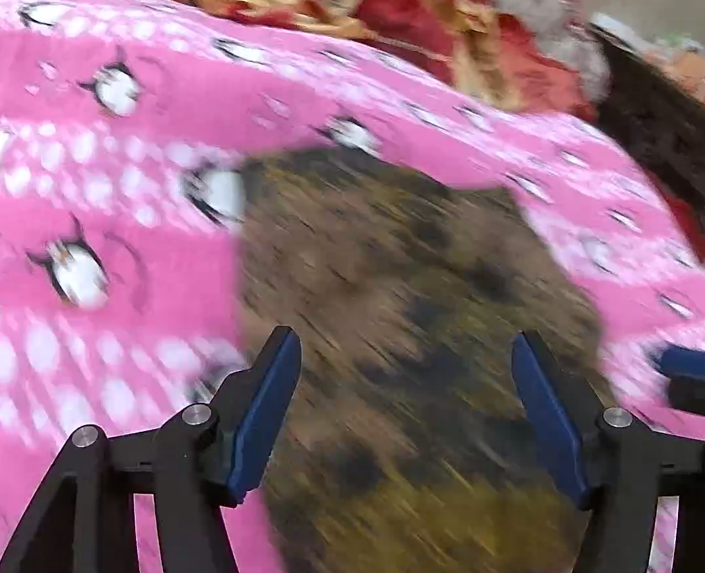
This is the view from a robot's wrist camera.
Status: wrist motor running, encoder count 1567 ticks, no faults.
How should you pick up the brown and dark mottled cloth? Pinch a fold and lift gently.
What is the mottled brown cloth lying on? It is lying on the pink fabric with penguins on it.
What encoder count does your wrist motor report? The wrist motor reports an encoder count of 1567 ticks.
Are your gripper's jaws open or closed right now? Your gripper is open, with a wide gap between its jaws.
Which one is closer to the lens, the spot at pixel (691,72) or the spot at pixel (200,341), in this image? The spot at pixel (200,341).
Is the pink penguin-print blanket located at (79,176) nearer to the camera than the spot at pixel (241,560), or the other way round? The spot at pixel (241,560).
